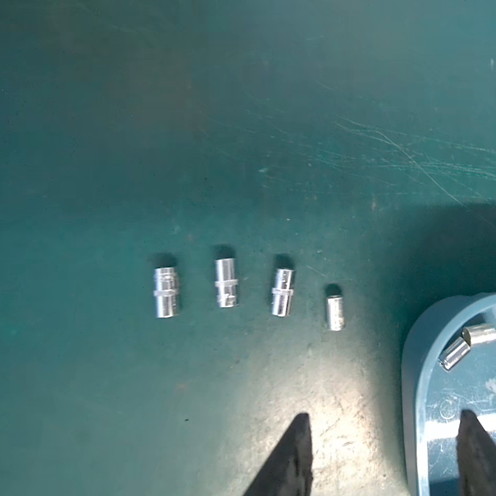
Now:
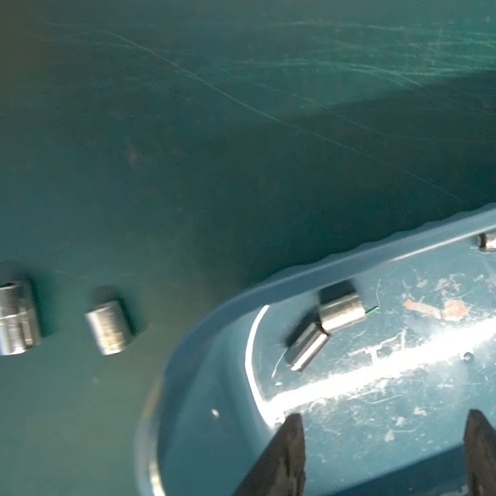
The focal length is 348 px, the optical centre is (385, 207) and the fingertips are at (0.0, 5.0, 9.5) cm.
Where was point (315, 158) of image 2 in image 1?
[475, 229]
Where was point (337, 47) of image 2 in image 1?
out of view
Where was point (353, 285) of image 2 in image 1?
[486, 318]
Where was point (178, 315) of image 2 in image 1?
[373, 314]
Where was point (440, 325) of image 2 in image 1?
out of view
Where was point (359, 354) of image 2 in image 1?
[479, 370]
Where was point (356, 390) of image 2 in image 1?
[473, 397]
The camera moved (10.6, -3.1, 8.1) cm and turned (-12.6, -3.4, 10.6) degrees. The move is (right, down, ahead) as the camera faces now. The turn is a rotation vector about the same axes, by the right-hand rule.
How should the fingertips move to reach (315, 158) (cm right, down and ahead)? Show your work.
Same point in image 1: (475, 229)
Lens distortion: small
With the camera's turn undone = (475, 229) rotated by (12.6, 3.4, -10.6) degrees = (494, 132)
Disparity in x = 494 - 315 = 179 px
Pixels from centre = 494 - 385 = 109 px
Depth = (focal length * move right - pixels from centre * move ahead) / disparity = (348 * 10.6 - 109 * 8.1) / 179 = (3688.8 - 882.9) / 179 = 2805.9 / 179 = 15.7 cm
Right of the camera = (x - centre x) * depth / focal length = (315 - 385) * 15.7 / 348 = -3.2 cm
Down from the camera = (y - centre y) * depth / focal length = (158 - 207) * 15.7 / 348 = -2.2 cm
Offset = (right, down, depth) - fingertips = (-3.2, -2.2, 15.7) - (0.0, 5.0, 9.5) = (-3.2, -7.2, 6.2) cm
Would the fingertips close on that exact spot? no
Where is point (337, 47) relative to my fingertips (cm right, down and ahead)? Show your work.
Same point in image 1: out of view, so can't triangulate
Depth: about 15.1 cm
Right of the camera: about -2.1 cm
Down from the camera: about -6.5 cm
Offset = (right, down, depth) - fingertips = (-2.1, -6.5, 15.1) - (0.0, 5.0, 9.5) = (-2.1, -11.5, 5.6) cm
Would the fingertips close on that exact spot? no
